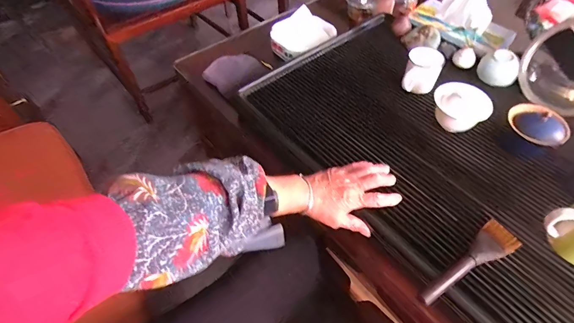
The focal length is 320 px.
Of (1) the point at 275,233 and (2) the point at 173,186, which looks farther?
(1) the point at 275,233

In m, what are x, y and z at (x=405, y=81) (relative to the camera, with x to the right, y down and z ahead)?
(0.227, -0.153, 0.610)

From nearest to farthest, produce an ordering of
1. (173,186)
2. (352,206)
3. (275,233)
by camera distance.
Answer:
(173,186)
(275,233)
(352,206)

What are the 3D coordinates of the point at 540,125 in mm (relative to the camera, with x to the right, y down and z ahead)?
(404, -57, 505)

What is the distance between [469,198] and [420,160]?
5.63 inches

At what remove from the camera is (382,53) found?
0.816 m

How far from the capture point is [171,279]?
12.68 inches

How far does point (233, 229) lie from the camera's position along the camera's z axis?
34.0cm

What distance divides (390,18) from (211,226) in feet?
2.345

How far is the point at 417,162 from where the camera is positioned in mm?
830

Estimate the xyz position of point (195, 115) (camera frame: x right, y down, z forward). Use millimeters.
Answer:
(-250, -125, 867)

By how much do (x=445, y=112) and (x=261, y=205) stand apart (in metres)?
0.382

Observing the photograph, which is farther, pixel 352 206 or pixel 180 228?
pixel 352 206

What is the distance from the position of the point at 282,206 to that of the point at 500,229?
314 mm

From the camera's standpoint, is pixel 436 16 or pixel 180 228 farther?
pixel 436 16

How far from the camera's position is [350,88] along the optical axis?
0.833 metres

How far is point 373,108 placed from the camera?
841mm

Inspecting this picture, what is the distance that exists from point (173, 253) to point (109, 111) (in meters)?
0.606

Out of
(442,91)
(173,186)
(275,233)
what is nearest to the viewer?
(173,186)

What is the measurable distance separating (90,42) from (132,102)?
265 millimetres

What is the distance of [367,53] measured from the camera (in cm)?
80.2

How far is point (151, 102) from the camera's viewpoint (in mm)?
793

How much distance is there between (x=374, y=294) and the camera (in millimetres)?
593
